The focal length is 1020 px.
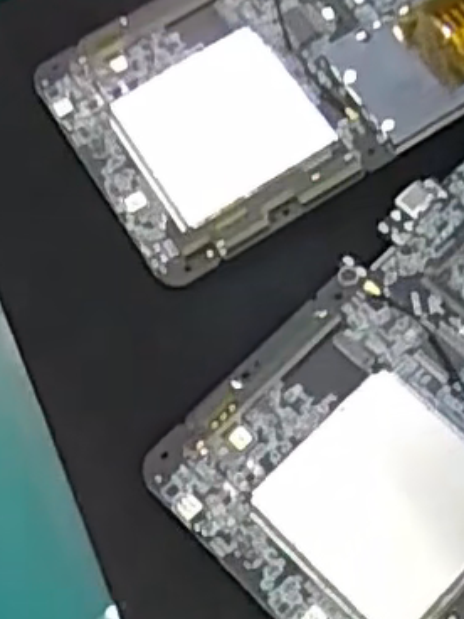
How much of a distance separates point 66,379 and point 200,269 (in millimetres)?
39

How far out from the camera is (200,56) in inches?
9.98

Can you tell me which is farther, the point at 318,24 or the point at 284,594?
the point at 318,24

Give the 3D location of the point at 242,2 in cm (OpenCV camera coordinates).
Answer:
(0.3, -7.6, 25.7)

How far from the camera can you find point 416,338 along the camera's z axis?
0.217 m

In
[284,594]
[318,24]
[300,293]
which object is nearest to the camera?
[284,594]

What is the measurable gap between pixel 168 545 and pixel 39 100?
11.6cm

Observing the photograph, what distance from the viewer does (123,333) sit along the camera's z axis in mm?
233

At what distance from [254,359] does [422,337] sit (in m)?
0.036

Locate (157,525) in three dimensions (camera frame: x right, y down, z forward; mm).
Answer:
(-15, 45, 212)

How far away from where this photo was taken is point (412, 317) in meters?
0.219

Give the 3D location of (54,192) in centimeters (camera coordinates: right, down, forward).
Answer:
(-4.2, -2.8, 24.8)

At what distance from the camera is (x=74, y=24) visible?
0.861 ft

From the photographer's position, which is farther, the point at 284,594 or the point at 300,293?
the point at 300,293

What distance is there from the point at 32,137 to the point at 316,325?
8.7 centimetres

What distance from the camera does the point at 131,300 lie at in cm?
23.7

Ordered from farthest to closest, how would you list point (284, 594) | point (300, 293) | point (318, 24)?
point (318, 24)
point (300, 293)
point (284, 594)

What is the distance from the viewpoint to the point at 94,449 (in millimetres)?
220

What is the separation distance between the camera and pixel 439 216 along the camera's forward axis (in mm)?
227

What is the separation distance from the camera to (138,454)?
0.216 meters

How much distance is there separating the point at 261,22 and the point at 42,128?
6.0 centimetres

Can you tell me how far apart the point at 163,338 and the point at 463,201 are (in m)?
0.074
